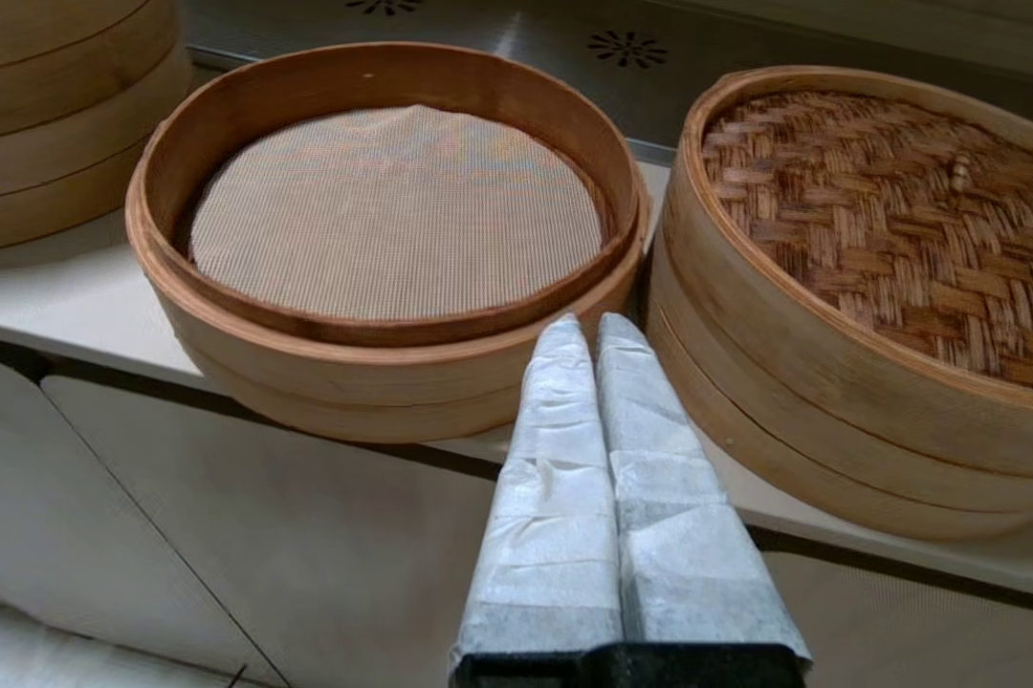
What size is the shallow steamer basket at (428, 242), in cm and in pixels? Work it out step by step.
Actual size ≈ 25.1 cm
Endpoints: (132, 242), (642, 242)
Size in the image = 642 - 132 = 510 px
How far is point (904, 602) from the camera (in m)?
0.34
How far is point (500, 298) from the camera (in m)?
0.34
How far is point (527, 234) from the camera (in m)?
0.38
